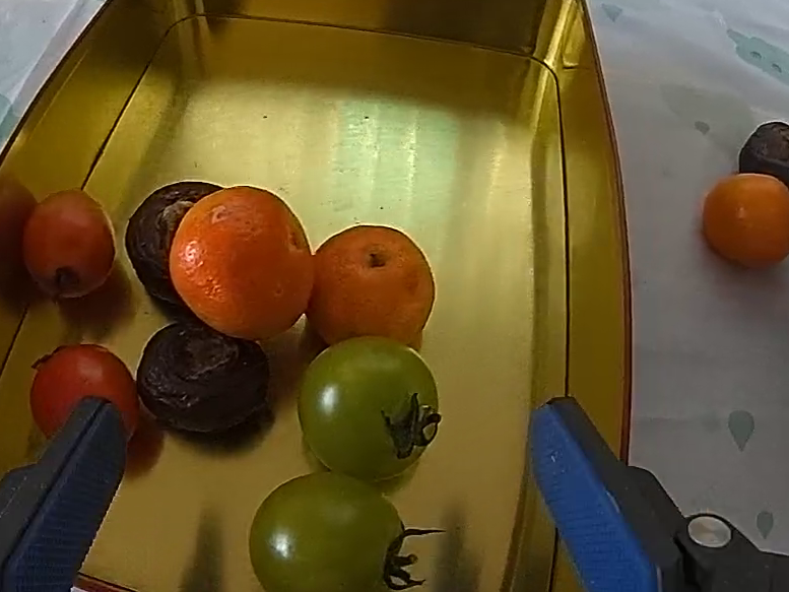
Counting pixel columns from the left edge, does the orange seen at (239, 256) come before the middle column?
Yes.
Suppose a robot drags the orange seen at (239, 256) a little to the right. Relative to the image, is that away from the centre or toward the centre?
Toward the centre.
